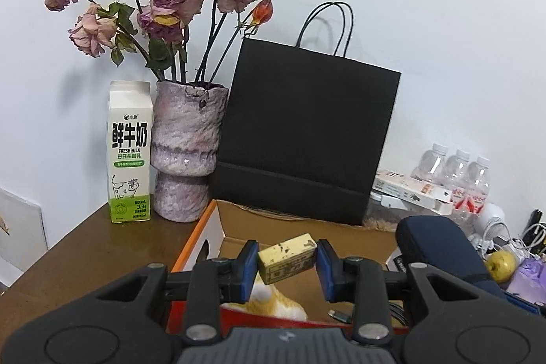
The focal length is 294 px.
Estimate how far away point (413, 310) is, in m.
0.08
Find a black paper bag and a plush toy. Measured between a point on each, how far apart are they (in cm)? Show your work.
Black paper bag: pixel (306, 144), depth ~ 45.3 cm
Plush toy: pixel (276, 302), depth ~ 27.6 cm
Difference in the image plane ~ 17.9 cm
Depth difference = 45.3 - 27.6 = 17.7 cm
Total distance = sqrt(difference in the image plane**2 + depth difference**2) = sqrt(17.9**2 + 17.7**2) = 25.2 cm
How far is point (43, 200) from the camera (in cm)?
62.3
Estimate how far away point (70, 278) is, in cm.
28.9
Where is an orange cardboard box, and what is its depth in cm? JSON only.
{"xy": [195, 247], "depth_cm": 34.0}
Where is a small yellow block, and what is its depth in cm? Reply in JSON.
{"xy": [287, 259], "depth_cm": 13.8}
